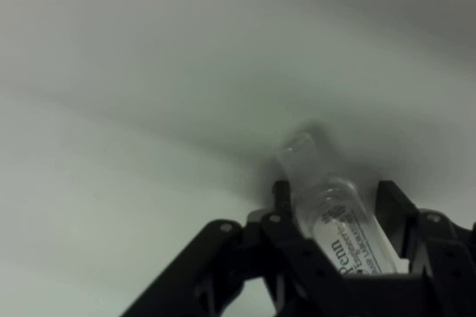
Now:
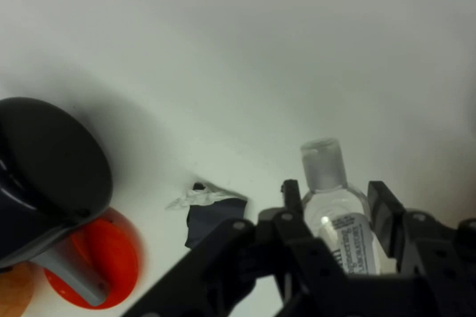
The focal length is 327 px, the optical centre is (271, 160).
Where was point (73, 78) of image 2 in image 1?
out of view
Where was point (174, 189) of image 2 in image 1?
out of view
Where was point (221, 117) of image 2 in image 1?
out of view
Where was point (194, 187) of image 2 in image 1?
out of view
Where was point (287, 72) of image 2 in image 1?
out of view
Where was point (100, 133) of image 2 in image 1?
out of view
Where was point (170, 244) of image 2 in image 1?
out of view
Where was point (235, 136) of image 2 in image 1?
out of view
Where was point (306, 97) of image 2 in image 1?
out of view
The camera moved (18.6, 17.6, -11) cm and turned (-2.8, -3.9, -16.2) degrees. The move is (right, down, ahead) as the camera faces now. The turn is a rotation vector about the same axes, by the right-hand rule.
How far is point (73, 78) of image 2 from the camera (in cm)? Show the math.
Match in image 1: out of view, so can't triangulate
Estimated depth ~ 30.0 cm
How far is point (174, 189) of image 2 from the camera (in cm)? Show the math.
Match in image 1: out of view, so can't triangulate
Estimated depth ~ 30.5 cm
